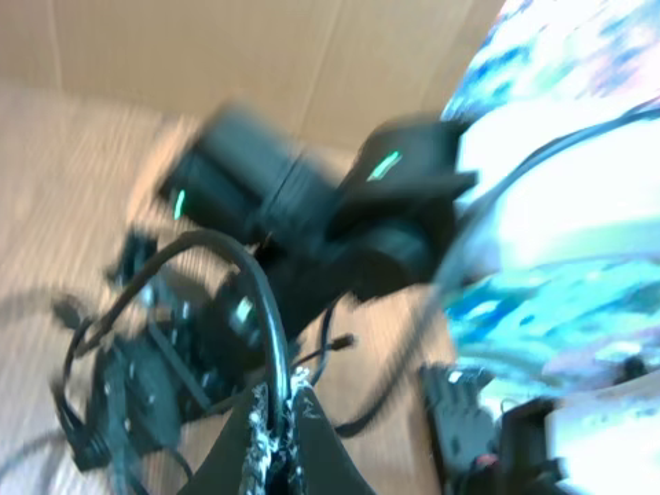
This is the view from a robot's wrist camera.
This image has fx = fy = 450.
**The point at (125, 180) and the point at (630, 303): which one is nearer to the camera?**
That would be the point at (125, 180).

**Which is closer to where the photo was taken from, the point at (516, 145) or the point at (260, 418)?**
Should be the point at (260, 418).

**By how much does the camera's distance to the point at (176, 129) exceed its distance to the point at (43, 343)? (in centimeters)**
By about 27.6cm.

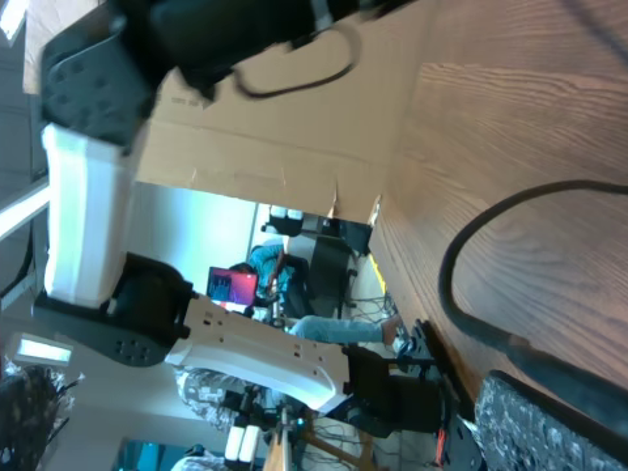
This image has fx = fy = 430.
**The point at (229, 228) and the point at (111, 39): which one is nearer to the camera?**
That would be the point at (111, 39).

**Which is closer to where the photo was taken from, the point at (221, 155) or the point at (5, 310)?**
Should be the point at (221, 155).

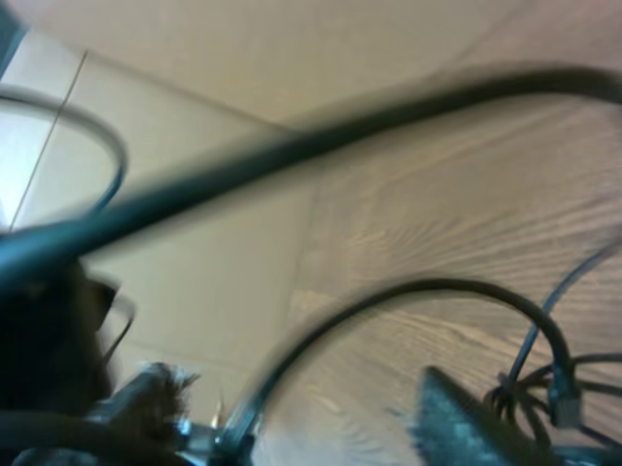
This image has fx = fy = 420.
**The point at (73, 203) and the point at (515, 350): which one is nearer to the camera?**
That would be the point at (515, 350).

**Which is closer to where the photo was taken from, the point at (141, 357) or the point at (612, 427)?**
Should be the point at (612, 427).

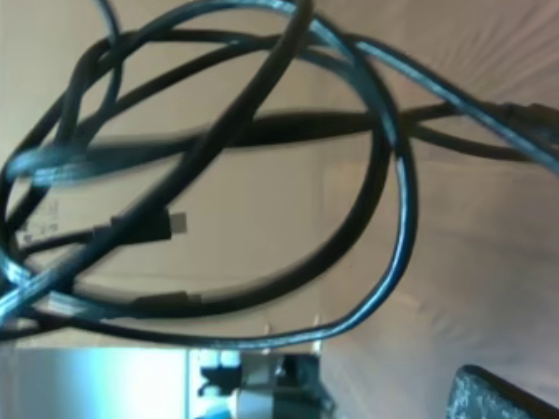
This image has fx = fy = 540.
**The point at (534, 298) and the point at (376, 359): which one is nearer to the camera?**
That would be the point at (534, 298).

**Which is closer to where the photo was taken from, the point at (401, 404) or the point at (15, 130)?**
Should be the point at (401, 404).

